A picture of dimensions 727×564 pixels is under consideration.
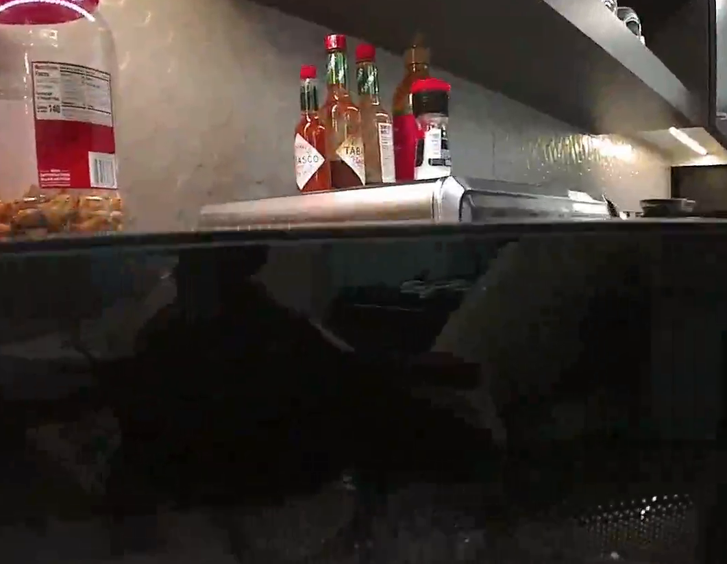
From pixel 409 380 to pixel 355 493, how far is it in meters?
0.02

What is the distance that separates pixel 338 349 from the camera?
0.396 feet

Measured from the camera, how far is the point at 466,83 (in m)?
1.38

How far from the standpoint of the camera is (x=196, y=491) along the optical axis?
0.11m

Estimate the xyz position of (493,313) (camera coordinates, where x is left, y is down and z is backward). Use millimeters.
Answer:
(-26, 5, -131)

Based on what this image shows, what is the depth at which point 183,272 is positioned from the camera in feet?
0.36

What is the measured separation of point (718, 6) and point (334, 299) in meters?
2.13

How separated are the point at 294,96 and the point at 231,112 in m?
0.13

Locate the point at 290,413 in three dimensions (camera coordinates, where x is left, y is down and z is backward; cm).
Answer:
(1.3, 2.3, -11.9)

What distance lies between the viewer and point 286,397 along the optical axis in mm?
118

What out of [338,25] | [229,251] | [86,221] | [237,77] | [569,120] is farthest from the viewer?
[569,120]

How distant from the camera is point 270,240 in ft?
0.38

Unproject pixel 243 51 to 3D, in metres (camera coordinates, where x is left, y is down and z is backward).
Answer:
(0.151, -0.294, -0.871)

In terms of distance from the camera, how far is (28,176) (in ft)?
1.65

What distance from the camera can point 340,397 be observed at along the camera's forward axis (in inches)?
4.79

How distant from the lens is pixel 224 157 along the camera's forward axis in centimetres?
84.5

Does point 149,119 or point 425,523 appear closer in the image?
point 425,523

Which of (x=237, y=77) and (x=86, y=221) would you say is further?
(x=237, y=77)

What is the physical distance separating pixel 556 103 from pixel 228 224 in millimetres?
1145

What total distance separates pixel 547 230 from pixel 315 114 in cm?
62.2

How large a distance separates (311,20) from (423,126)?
0.33 metres

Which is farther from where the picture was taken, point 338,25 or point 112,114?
point 338,25

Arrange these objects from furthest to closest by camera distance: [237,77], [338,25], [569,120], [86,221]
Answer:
[569,120] > [338,25] > [237,77] > [86,221]
